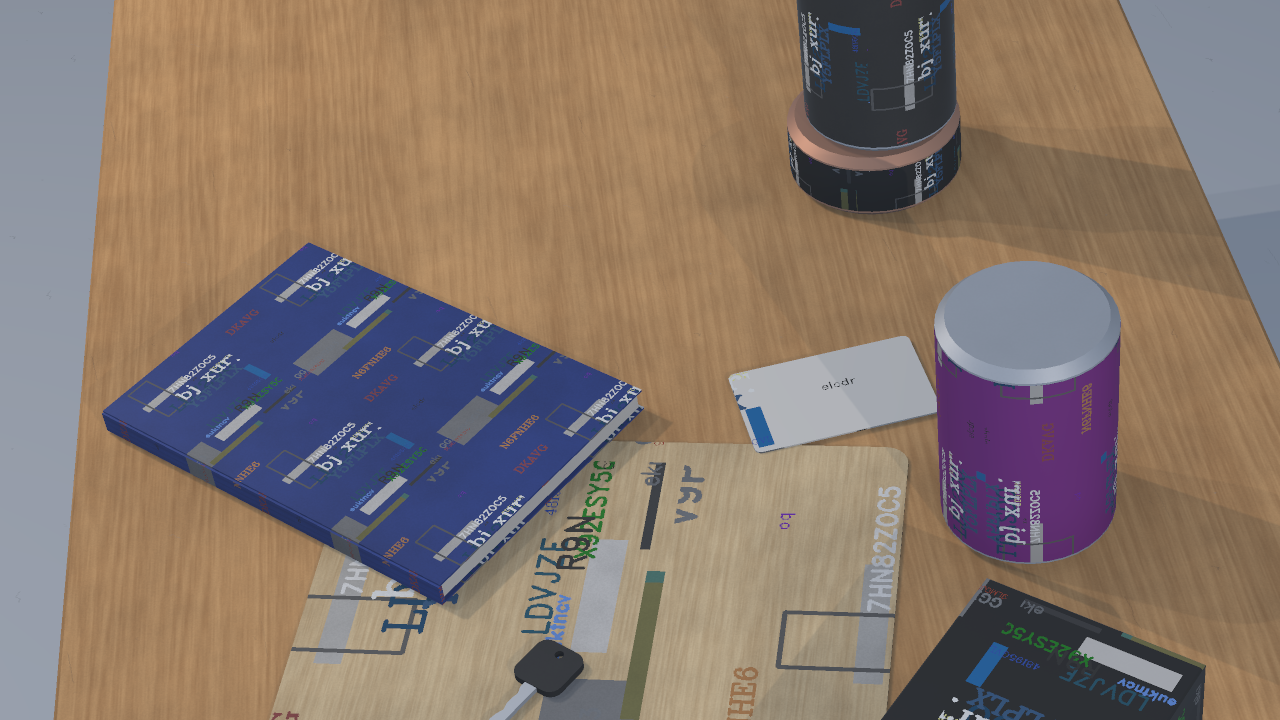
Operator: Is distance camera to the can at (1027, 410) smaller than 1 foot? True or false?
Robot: False.
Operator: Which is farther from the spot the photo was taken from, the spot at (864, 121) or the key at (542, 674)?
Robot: The spot at (864, 121).
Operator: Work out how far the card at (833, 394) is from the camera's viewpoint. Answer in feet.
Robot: ~3.8 feet.
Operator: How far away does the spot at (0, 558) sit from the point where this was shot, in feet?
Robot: ~7.2 feet.
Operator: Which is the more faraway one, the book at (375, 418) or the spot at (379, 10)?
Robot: The spot at (379, 10).
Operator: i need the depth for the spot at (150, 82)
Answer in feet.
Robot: ~4.6 feet.
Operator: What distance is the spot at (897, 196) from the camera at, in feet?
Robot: ~4.1 feet.
